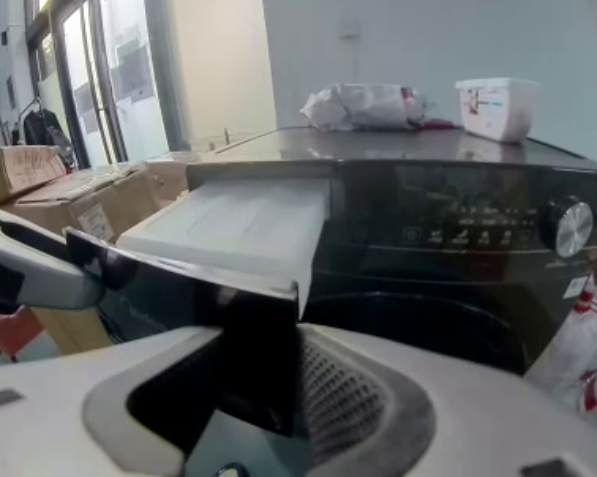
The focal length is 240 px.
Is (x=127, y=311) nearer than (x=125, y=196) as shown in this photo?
Yes

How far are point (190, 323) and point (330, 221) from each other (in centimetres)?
18.7

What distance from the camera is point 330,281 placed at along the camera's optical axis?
296mm

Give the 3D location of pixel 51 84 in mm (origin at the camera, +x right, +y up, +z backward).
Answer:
(-2810, 1720, -1479)

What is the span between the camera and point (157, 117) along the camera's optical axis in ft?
4.876

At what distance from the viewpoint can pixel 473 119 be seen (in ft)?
1.161

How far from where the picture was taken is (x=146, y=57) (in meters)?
1.246

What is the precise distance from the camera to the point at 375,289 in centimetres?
27.9

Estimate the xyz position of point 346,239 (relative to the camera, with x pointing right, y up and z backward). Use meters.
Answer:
(0.054, -0.001, -0.269)

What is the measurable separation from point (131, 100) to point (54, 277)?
7.057 ft

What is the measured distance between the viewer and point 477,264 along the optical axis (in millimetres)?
244

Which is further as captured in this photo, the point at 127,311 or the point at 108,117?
the point at 108,117

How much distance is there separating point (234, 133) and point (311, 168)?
142.2cm

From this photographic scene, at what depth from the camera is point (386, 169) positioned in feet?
0.744

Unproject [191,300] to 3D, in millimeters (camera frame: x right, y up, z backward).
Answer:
(-52, -32, -109)

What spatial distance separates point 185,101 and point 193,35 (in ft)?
1.566

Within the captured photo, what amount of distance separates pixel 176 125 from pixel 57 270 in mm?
1807

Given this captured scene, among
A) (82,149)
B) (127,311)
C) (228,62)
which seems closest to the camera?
(127,311)

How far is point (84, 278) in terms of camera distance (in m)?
0.117

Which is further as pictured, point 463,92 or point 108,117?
point 108,117

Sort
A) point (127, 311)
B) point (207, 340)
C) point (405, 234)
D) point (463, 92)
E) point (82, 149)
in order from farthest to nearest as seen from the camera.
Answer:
point (82, 149) → point (463, 92) → point (405, 234) → point (127, 311) → point (207, 340)

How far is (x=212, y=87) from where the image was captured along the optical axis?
131.2 centimetres

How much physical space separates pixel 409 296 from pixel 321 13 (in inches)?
44.96
